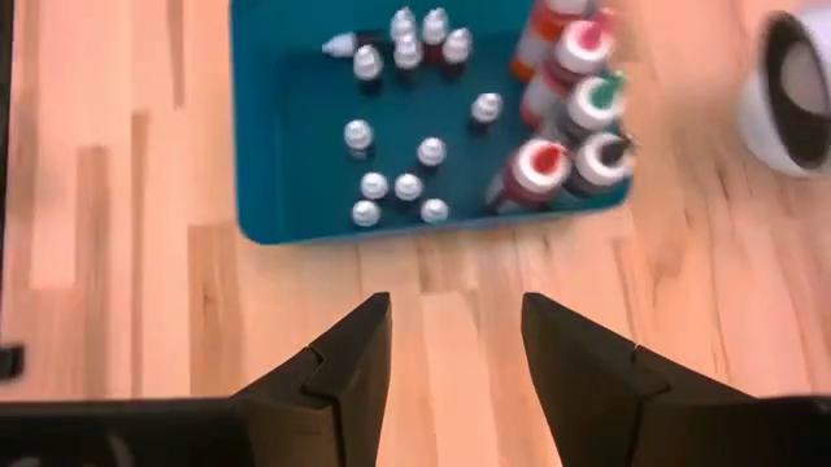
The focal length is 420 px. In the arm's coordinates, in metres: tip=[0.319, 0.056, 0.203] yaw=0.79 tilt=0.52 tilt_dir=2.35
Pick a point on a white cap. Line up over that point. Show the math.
White cap: at (365, 208)
Where the gripper would land: (428, 303)
Gap right in the image: about -0.047 m
Gap up in the image: about 0.070 m
Image right, in the arm's axes = (cos(yaw), sin(yaw)) = (cos(0.79), sin(0.79)) = (0.704, 0.710)
Image up, in the arm's axes = (-sin(yaw), cos(yaw)) = (-0.710, 0.704)
Move = gap right * image right + gap up * image up = -0.047 * (0.704, 0.710) + 0.070 * (-0.710, 0.704) = (-0.083, 0.016) m
Goal = tip + move = (0.319, 0.056) + (-0.083, 0.016) = (0.236, 0.072) m
Length of the move = sqrt((-0.083)^2 + 0.016^2) = 0.085 m
Lined up to begin with (within 0.02 m)? 0.085 >= 0.02, so no
